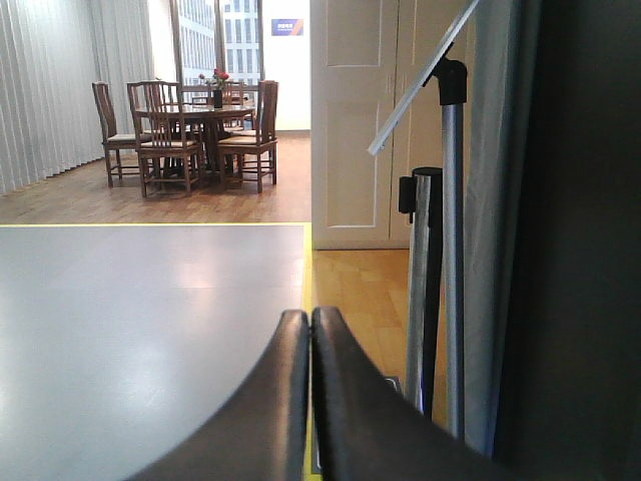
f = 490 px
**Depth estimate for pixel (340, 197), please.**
Around 3.17 m.

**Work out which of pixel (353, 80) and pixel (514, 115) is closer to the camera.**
Pixel (514, 115).

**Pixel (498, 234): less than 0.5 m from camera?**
No.

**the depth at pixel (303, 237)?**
Around 3.50 m.

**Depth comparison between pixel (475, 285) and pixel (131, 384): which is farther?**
Pixel (131, 384).

